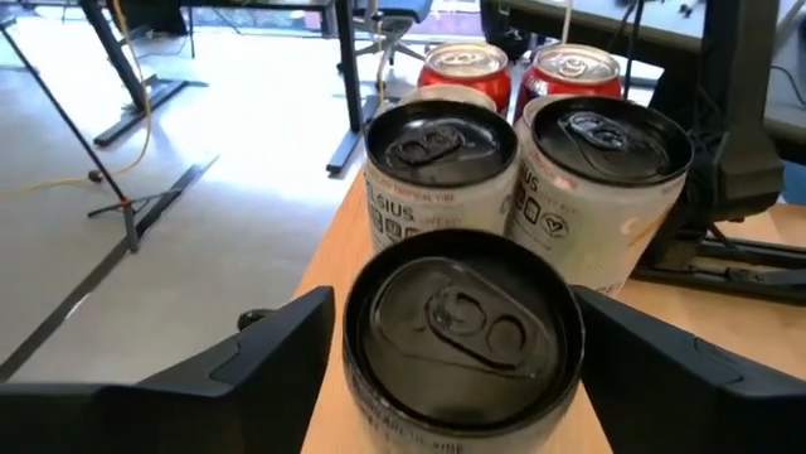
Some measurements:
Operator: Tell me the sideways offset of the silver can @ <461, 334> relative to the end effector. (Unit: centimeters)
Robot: 0.2 centimetres to the right
